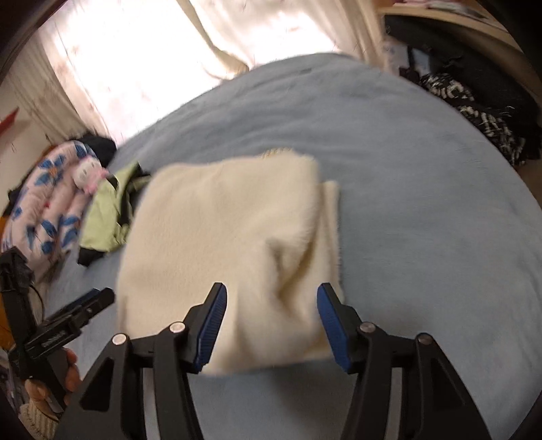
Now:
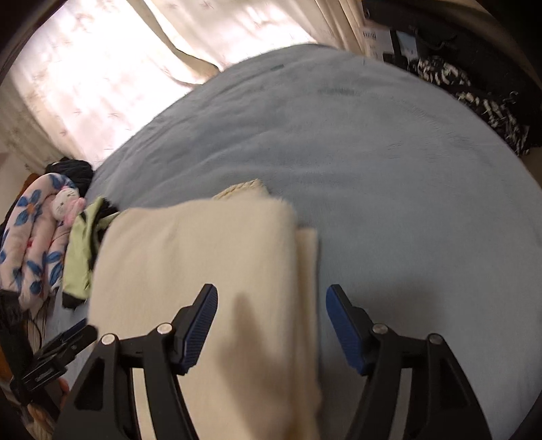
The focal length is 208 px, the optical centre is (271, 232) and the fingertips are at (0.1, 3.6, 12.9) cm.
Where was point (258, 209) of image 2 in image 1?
[292, 161]
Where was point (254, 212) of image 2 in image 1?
[289, 164]
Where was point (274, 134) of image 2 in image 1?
[302, 123]
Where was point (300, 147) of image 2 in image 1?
[324, 132]
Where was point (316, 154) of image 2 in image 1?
[337, 139]
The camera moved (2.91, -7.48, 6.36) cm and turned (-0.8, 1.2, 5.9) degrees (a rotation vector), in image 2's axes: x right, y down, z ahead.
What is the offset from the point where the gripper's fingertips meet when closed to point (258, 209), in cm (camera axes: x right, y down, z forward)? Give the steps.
Same point in image 1: (292, 161)
Lens distortion: too large to triangulate
Depth by eye ≈ 18.8 cm
Right of the camera = (x - centre x) · depth / focal length = (258 - 271) · 18.8 / 208 = -1.2 cm
Down from the camera = (y - centre y) · depth / focal length = (209 - 232) · 18.8 / 208 = -2.1 cm
From the fingertips = (right, down, depth) - fingertips = (-1.2, -2.1, 18.8) - (0.1, 3.6, 12.9) = (-1.3, -5.7, 5.9) cm
Between the fingers? no
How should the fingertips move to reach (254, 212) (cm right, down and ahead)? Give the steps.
Same point in image 1: (289, 164)
Lens distortion: too large to triangulate
Depth by eye ≈ 18.7 cm
Right of the camera = (x - centre x) · depth / focal length = (254 - 271) · 18.7 / 208 = -1.5 cm
Down from the camera = (y - centre y) · depth / focal length = (212 - 232) · 18.7 / 208 = -1.8 cm
From the fingertips = (right, down, depth) - fingertips = (-1.5, -1.8, 18.7) - (0.1, 3.6, 12.9) = (-1.6, -5.4, 5.8) cm
Between the fingers? no
